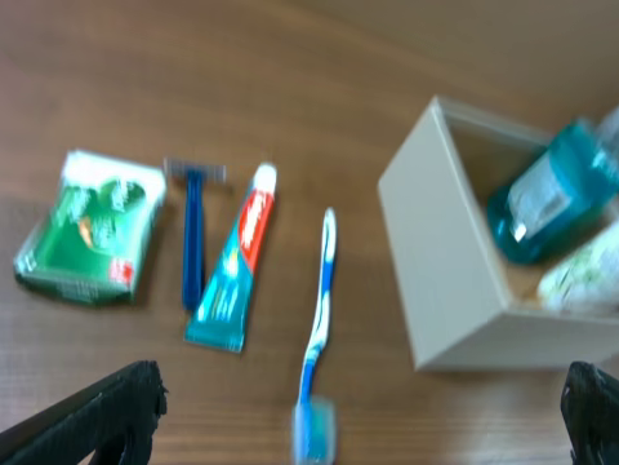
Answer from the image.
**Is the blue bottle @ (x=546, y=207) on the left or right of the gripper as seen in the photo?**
right

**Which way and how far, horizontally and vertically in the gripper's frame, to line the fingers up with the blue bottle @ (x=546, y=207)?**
16.5 cm to the right, 7.4 cm down

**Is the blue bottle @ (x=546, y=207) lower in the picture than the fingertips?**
no

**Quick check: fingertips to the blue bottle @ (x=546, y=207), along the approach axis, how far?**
28.2 cm

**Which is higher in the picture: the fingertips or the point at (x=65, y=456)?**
the fingertips

